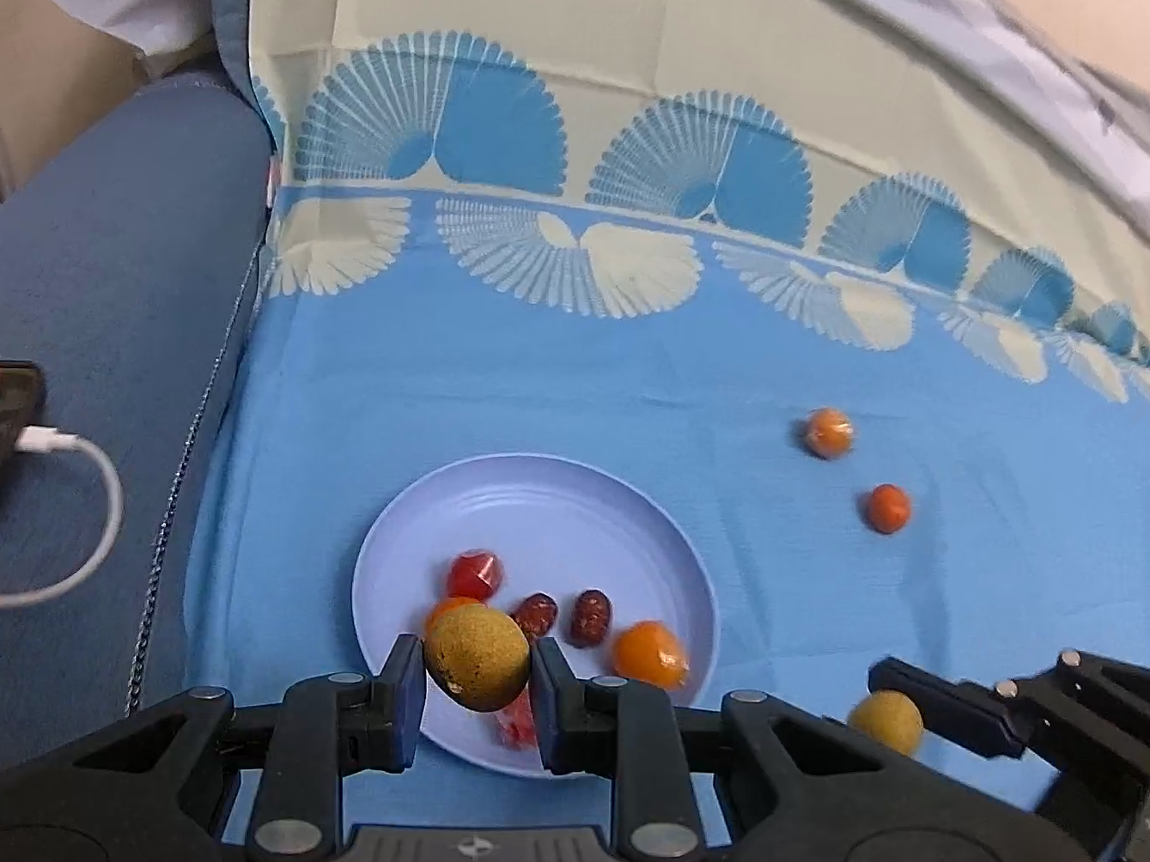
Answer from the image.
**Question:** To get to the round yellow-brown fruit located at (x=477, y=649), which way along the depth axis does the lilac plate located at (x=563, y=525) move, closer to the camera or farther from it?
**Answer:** closer

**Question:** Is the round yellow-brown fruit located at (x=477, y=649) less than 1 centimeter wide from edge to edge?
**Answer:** no

